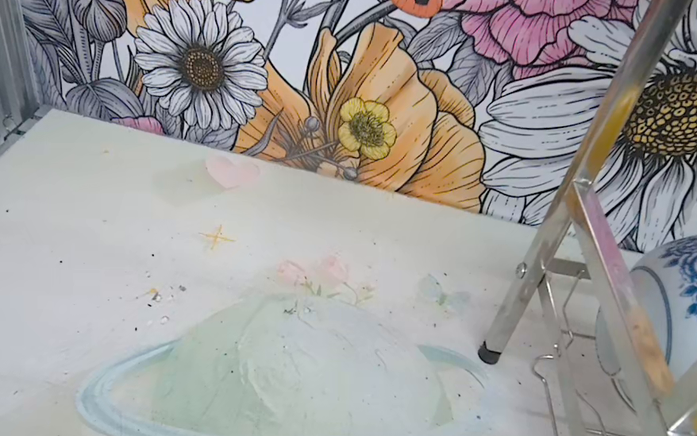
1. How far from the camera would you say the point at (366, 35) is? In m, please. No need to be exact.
0.50 metres
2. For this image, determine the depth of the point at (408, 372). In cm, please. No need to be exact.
37 centimetres
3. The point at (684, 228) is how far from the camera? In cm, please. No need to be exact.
57 centimetres
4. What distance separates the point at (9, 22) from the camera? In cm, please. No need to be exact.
52 centimetres
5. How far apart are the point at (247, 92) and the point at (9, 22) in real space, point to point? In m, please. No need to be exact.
0.22 metres
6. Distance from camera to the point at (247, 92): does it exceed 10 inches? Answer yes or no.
yes
